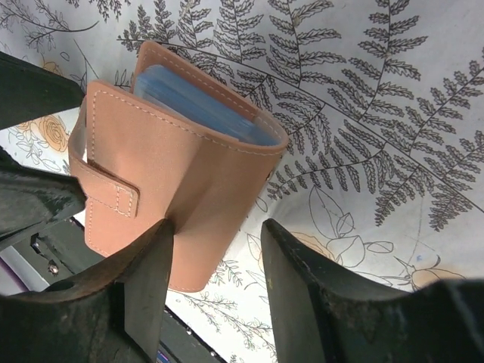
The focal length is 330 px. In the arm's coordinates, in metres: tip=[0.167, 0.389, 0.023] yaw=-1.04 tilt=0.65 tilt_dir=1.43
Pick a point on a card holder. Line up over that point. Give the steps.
Card holder: pixel (167, 169)
Going straight down, the gripper lands at: (216, 225)
Error right in the image ≈ -0.009 m
Error up in the image ≈ 0.033 m
Image right, in the arm's axes = (cos(yaw), sin(yaw)) = (cos(-1.04), sin(-1.04)) = (0.506, -0.862)
Image up, in the arm's axes = (-sin(yaw), cos(yaw)) = (0.862, 0.506)
Move = error right × image right + error up × image up = -0.009 × (0.506, -0.862) + 0.033 × (0.862, 0.506) = (0.024, 0.024) m
Goal = tip + move = (0.167, 0.389) + (0.024, 0.024) = (0.191, 0.413) m
Distance to move = √(0.024² + 0.024²) = 0.034 m
Lined up before moving (within 0.02 m)? 0.034 ≥ 0.02, so no
